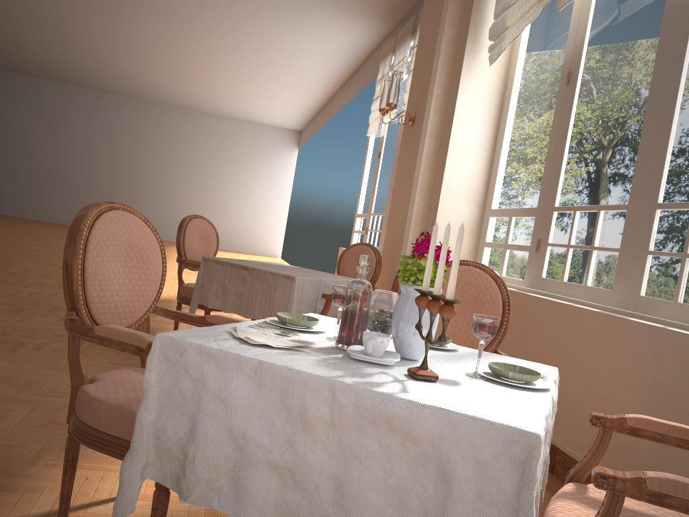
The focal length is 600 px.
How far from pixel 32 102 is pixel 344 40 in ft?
38.5

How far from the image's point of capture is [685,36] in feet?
8.56

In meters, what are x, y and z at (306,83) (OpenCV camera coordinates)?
(-0.79, -3.80, 12.43)

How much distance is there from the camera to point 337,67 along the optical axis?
10.9 m

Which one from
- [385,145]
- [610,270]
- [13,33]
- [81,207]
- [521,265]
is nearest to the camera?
[610,270]

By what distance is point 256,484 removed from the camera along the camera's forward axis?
1.13m

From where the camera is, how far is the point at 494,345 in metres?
2.21

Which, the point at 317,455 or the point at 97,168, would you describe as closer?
the point at 317,455

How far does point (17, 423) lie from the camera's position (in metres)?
2.36

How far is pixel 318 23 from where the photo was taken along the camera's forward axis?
8787 mm

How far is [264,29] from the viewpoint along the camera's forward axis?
946cm

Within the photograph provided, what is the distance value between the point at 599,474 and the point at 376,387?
42 centimetres

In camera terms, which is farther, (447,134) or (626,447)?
(447,134)

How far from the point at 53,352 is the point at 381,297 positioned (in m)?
2.73

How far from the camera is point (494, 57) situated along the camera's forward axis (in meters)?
4.10

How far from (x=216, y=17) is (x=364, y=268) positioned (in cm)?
901

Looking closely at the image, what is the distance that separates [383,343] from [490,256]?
3.03 m

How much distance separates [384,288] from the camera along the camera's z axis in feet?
15.7

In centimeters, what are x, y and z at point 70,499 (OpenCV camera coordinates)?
(-85, 72, 184)

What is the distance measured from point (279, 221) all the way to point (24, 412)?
53.4 ft

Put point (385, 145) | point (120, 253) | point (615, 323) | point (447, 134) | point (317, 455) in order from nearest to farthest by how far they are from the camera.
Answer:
1. point (317, 455)
2. point (120, 253)
3. point (615, 323)
4. point (447, 134)
5. point (385, 145)

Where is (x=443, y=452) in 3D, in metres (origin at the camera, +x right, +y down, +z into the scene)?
(0.17, 0.31, 1.00)

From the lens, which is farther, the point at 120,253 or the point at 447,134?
the point at 447,134
